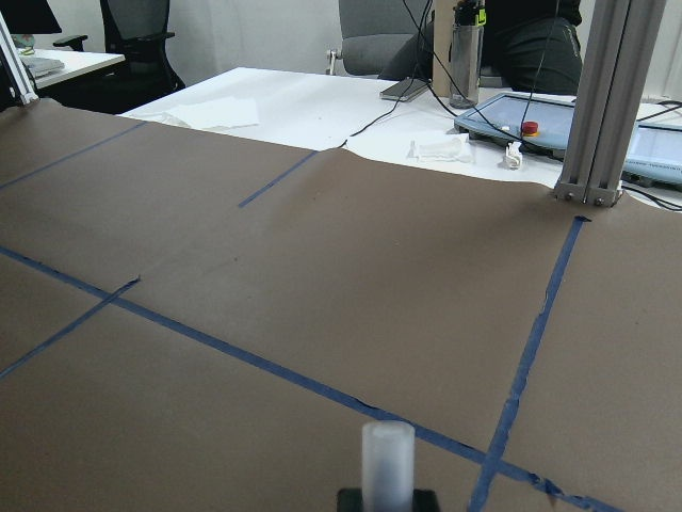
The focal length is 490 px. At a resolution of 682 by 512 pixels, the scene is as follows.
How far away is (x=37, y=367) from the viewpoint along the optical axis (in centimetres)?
44.5

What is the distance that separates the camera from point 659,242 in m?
0.522

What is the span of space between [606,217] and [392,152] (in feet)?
1.686

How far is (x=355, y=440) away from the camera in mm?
359

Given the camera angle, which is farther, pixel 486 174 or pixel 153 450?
pixel 486 174

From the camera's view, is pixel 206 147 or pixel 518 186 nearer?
pixel 518 186

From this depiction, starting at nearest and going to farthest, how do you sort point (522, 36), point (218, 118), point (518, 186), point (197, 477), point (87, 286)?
point (197, 477)
point (87, 286)
point (518, 186)
point (218, 118)
point (522, 36)

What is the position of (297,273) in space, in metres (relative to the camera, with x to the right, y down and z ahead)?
(-0.048, 0.021, 0.531)

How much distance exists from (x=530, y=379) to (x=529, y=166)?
2.003 ft

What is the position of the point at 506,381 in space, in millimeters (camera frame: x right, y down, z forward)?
(131, 101, 392)

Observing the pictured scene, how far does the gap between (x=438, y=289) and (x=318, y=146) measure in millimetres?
647

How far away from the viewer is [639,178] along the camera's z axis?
818 millimetres

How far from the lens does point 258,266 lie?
0.548 metres

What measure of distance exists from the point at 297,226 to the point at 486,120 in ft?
1.980

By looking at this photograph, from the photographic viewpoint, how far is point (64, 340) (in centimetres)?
47.2

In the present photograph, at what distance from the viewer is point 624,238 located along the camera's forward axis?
53.2cm

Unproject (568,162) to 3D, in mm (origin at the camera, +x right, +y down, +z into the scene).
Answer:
(263, -107, 573)

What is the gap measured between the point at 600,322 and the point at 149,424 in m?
0.389

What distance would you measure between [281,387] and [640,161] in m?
0.745

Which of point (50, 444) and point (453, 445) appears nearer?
point (453, 445)

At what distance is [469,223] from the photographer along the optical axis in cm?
58.5

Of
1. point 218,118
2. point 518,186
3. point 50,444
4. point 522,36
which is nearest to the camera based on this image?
point 50,444

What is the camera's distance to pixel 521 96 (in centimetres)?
112.6
